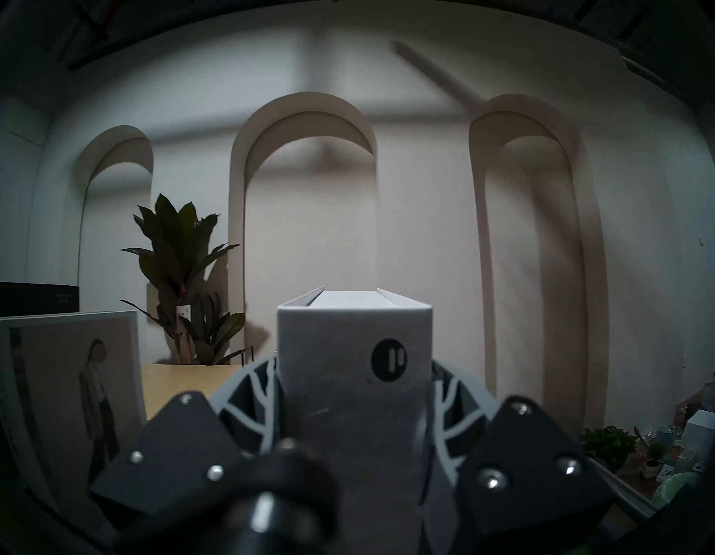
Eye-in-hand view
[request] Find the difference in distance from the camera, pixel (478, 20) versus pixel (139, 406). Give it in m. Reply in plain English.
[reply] With pixel (139, 406) set to zero depth, pixel (478, 20) sits at 1.25 meters.
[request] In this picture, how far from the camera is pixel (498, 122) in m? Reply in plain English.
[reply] Relative to the camera, pixel (498, 122) sits at a depth of 1.64 meters.
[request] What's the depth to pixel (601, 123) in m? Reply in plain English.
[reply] From the viewpoint of this photo, pixel (601, 123) is 1.44 meters away.
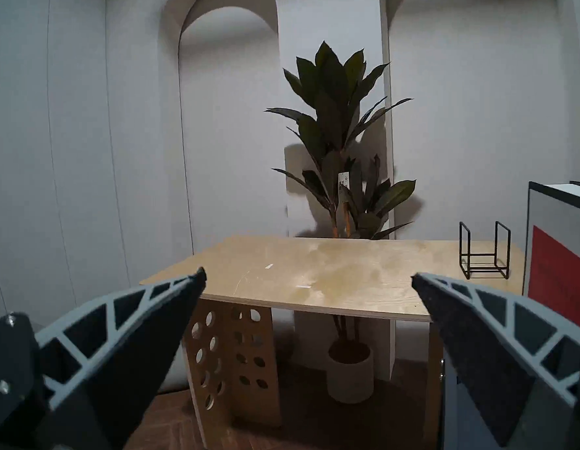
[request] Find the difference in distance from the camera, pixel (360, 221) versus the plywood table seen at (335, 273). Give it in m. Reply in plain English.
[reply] With the plywood table seen at (335, 273) set to zero depth, pixel (360, 221) sits at 0.32 meters.
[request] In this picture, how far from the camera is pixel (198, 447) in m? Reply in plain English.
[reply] Relative to the camera, pixel (198, 447) sits at a depth of 1.29 meters.
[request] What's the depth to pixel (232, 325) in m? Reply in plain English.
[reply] From the viewpoint of this photo, pixel (232, 325) is 1.32 meters away.
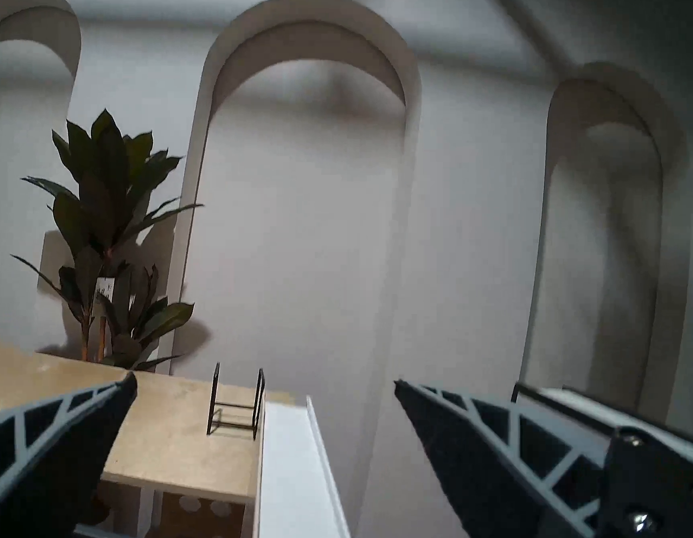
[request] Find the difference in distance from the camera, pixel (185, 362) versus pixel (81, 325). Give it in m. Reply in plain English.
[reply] With pixel (81, 325) set to zero depth, pixel (185, 362) sits at 0.34 meters.
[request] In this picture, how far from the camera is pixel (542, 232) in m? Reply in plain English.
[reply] Relative to the camera, pixel (542, 232) sits at a depth of 1.72 meters.
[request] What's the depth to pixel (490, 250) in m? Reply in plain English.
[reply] From the viewpoint of this photo, pixel (490, 250) is 1.48 meters away.
